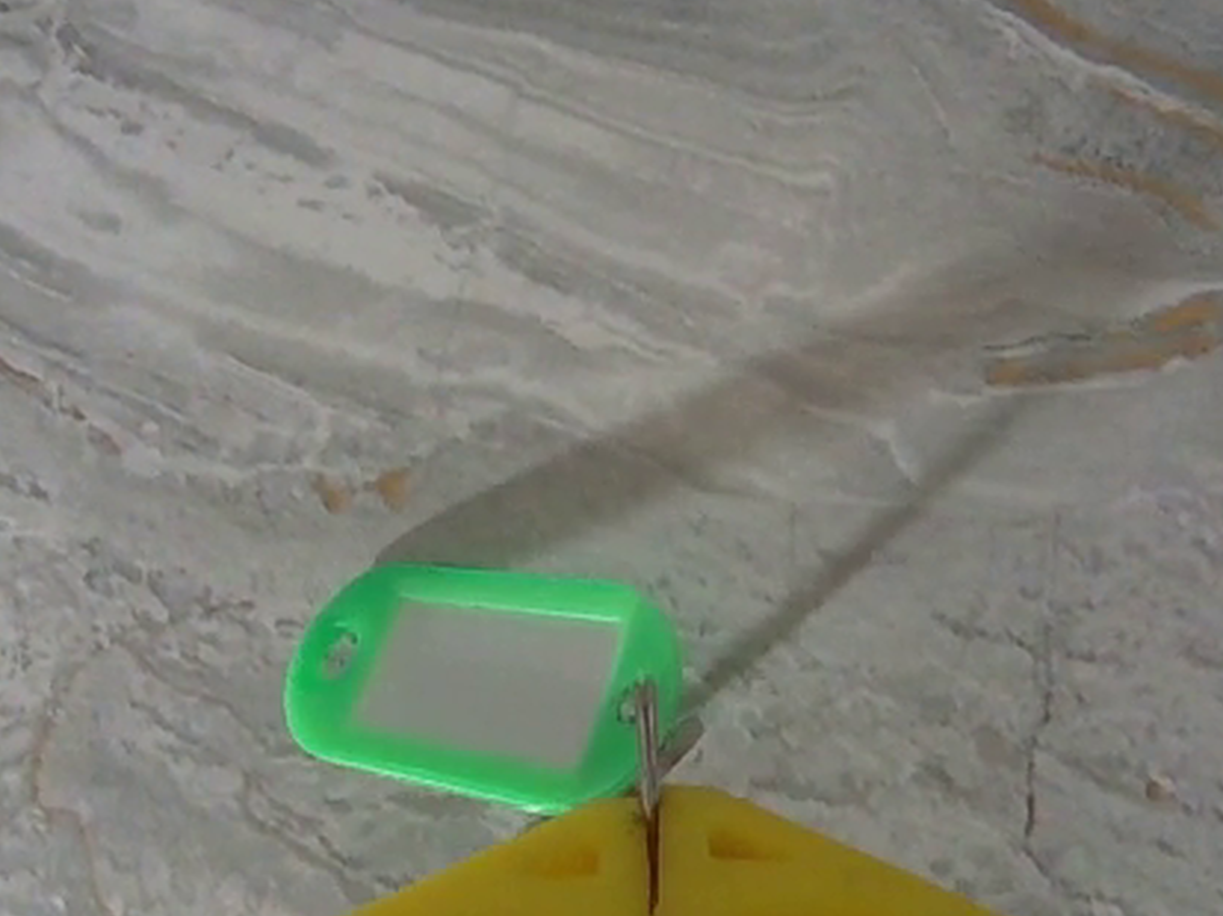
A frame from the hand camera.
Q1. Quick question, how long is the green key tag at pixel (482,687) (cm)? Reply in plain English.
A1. The maximum extent of the green key tag at pixel (482,687) is roughly 4.4 centimetres.

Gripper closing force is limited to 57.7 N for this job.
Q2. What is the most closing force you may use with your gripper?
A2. 57.7 N

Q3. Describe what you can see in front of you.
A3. A green plastic key tag with a blank pale insert and a metal ring is at the tips of the yellow gripper fingers. The surface behind it is grey, stone-like and streaked, with some orange-brown veins. Long shadows stretch towards the upper right.

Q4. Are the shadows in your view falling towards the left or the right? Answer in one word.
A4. Right

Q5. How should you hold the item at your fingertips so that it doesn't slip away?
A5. Grip its metal ring firmly

